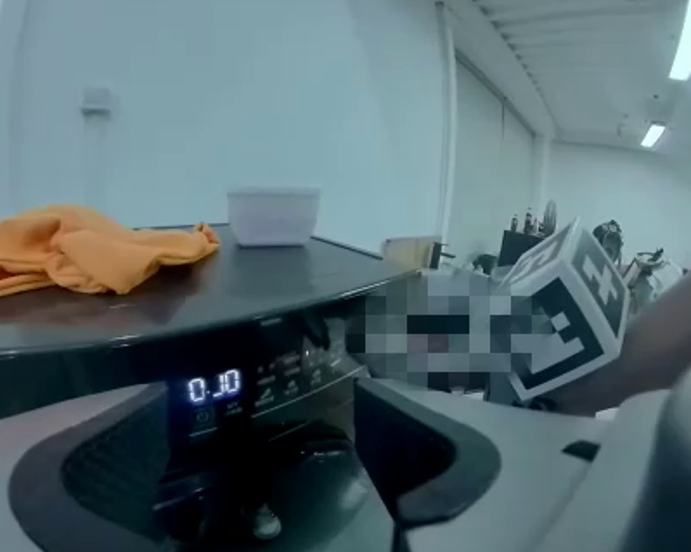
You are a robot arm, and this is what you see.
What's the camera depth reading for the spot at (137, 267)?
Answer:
Maybe 6.6 inches.
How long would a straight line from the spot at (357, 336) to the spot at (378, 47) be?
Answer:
Roughly 60.6 inches.
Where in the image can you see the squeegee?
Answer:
The camera can't see the squeegee from here.
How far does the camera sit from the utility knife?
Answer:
The camera can't see the utility knife from here.
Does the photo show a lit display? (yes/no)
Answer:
yes
